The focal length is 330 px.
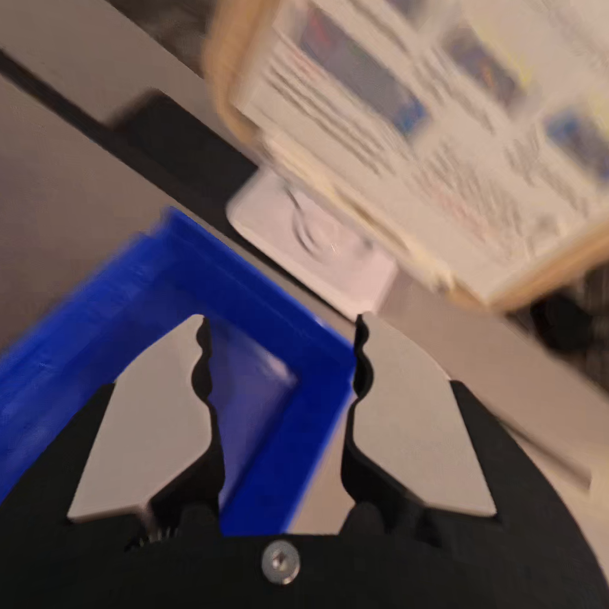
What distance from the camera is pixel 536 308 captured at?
6.016 feet

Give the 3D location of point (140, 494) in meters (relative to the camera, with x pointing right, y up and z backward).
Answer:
(-0.032, -0.037, -0.059)

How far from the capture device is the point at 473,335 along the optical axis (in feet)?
1.67

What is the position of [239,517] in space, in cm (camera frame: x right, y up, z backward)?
(-5.6, -18.3, -26.1)

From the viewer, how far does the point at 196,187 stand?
1.305 feet

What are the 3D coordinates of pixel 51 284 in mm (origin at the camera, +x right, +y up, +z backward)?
(-236, 17, -294)

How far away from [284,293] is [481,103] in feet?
0.62

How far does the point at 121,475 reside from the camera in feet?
0.20

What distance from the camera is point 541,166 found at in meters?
0.25

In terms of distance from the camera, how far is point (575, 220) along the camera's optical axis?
26.9 centimetres

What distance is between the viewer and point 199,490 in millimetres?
67

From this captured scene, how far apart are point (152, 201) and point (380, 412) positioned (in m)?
0.37

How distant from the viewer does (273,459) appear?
0.943 ft

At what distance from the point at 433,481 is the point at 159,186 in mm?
404

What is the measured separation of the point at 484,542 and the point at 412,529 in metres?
0.01

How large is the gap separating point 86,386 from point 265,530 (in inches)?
7.75

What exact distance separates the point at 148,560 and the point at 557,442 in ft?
2.08

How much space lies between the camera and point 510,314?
176.0 cm
